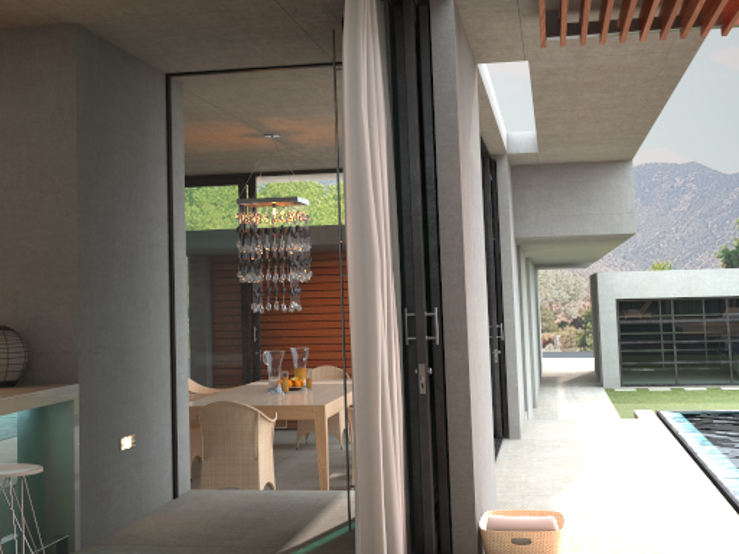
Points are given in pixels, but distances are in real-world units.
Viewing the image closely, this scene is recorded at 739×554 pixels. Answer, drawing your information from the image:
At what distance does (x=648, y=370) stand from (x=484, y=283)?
23906mm

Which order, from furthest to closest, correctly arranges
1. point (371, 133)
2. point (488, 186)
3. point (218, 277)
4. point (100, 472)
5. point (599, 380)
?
1. point (599, 380)
2. point (218, 277)
3. point (488, 186)
4. point (100, 472)
5. point (371, 133)

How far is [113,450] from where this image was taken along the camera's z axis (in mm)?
7639

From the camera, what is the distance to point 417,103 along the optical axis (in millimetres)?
6985

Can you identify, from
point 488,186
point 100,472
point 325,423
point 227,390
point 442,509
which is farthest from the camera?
point 488,186

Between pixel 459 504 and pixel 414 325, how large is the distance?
942 mm

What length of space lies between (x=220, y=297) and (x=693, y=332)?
18146 mm

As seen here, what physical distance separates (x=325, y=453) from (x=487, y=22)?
4.35 metres

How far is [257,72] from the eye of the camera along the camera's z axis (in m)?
8.99

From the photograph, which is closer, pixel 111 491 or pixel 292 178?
pixel 111 491

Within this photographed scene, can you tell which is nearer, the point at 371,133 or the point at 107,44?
the point at 371,133

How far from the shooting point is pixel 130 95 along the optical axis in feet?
26.5

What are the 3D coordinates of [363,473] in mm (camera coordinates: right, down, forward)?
(-37, 911, 6084)

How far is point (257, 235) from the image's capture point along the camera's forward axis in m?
12.5

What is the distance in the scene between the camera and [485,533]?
22.3ft

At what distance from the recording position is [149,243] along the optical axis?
842 cm

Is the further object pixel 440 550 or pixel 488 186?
pixel 488 186

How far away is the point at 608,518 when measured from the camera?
9.72 metres

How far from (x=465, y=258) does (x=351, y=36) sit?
1.44 metres

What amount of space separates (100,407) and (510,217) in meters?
8.45

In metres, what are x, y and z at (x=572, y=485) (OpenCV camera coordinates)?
(1.72, 1.77, 11.37)

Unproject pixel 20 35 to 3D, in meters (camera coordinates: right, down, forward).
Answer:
(-2.02, -1.39, 7.17)

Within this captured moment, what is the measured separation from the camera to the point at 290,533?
750 centimetres
